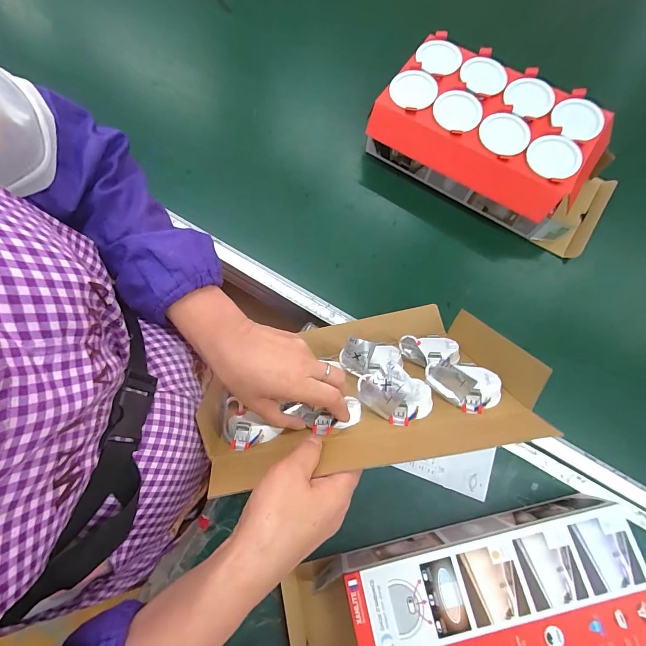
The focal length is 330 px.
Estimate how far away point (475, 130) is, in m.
0.490
